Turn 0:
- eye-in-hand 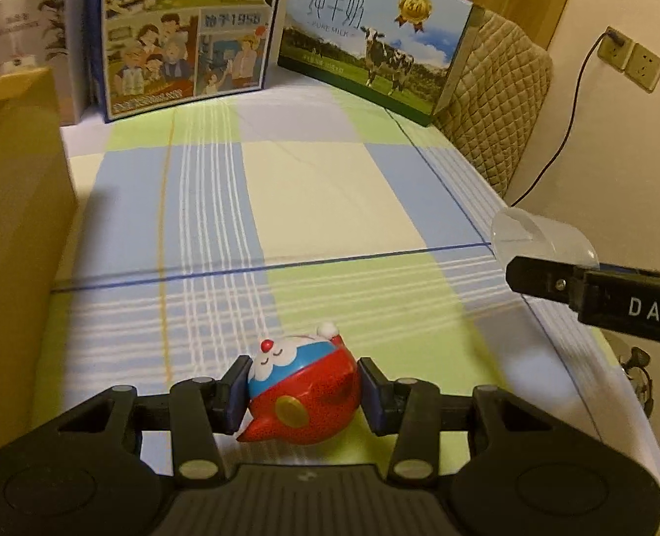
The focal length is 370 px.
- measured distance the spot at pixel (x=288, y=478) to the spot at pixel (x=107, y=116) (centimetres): 43.1
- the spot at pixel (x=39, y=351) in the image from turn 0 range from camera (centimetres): 17.5
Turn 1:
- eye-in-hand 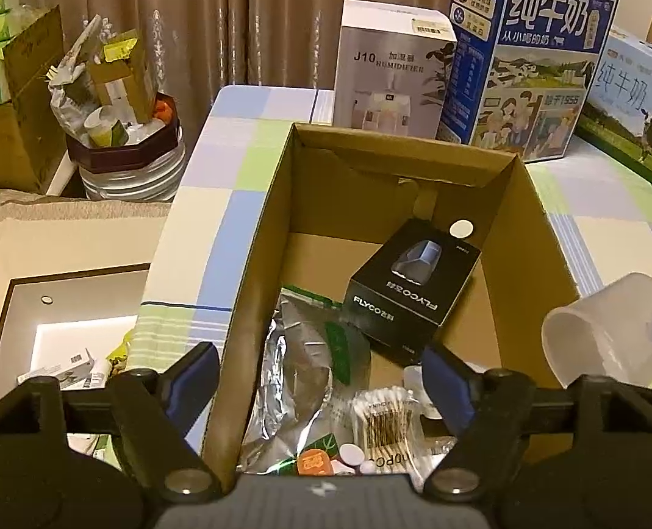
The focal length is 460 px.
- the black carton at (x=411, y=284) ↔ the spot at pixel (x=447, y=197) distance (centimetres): 11.3
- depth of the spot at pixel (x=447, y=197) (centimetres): 42.3
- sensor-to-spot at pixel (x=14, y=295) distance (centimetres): 57.9
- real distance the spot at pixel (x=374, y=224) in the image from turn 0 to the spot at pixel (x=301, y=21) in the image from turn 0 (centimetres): 38.8
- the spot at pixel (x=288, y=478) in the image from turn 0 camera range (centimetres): 5.8
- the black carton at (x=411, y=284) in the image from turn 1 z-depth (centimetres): 35.8
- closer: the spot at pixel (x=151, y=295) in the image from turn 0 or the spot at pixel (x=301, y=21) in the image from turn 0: spot at pixel (x=151, y=295) in the image from turn 0
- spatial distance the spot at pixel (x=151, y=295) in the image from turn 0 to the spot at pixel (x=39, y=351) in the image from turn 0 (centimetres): 8.9
